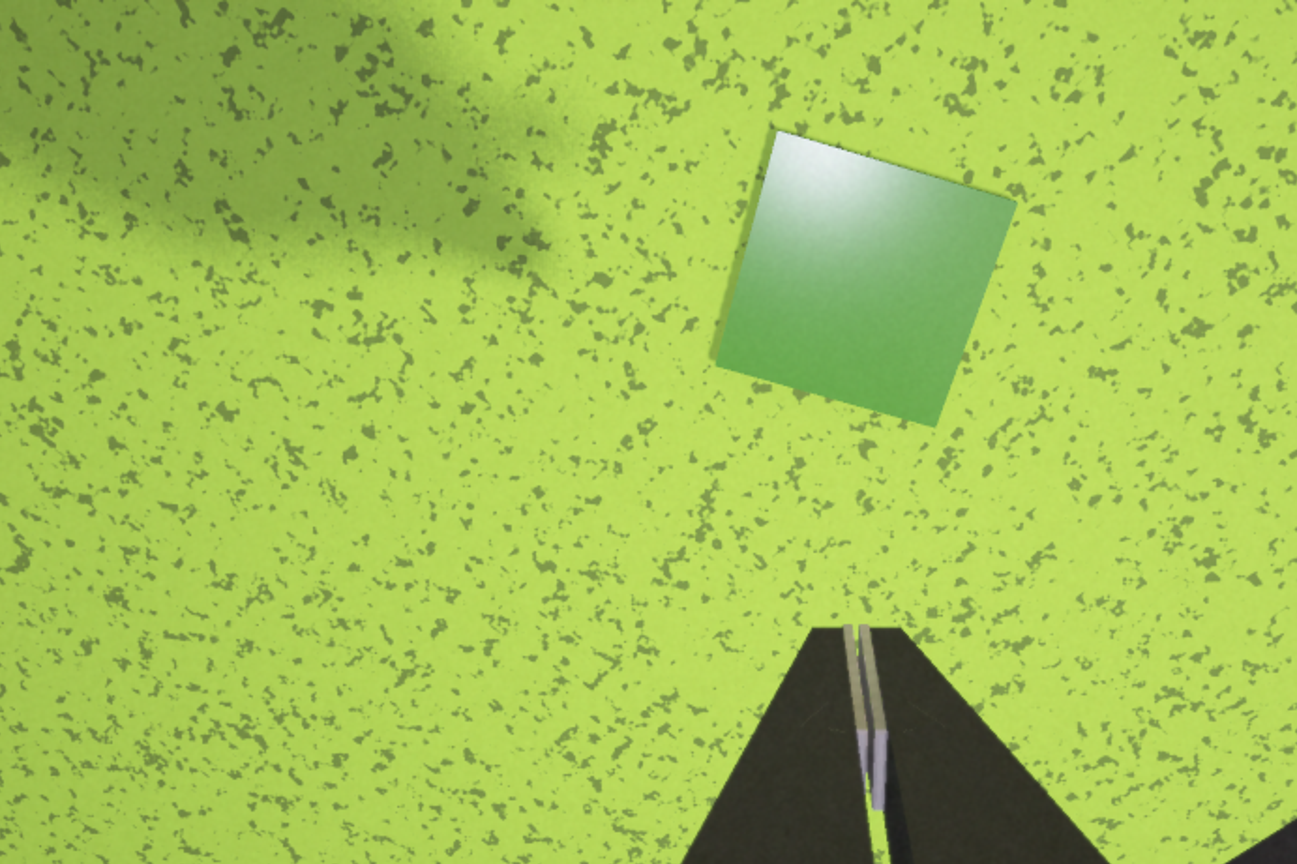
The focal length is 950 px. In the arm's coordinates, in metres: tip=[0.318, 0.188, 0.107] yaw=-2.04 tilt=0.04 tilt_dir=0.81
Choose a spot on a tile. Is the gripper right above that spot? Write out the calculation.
Tile: pixel (861, 280)
Going straight down, the gripper lands at: (836, 401)
Error right in the image ~ 0.005 m
Error up in the image ~ 0.030 m
Image right, in the arm's axes = (cos(yaw), sin(yaw)) = (cos(-2.04), sin(-2.04)) = (-0.452, -0.892)
Image up, in the arm's axes = (-sin(yaw), cos(yaw)) = (0.892, -0.452)
Move = error right * image right + error up * image up = 0.005 * (-0.452, -0.892) + 0.030 * (0.892, -0.452) = (0.024, -0.018) m
New position = tip + move = (0.318, 0.188) + (0.024, -0.018) = (0.342, 0.170) m
Distance to move = sqrt(0.024**2 + (-0.018)**2) = 0.030 m
Lined up (within 0.02 m)? 0.030 >= 0.02, so no
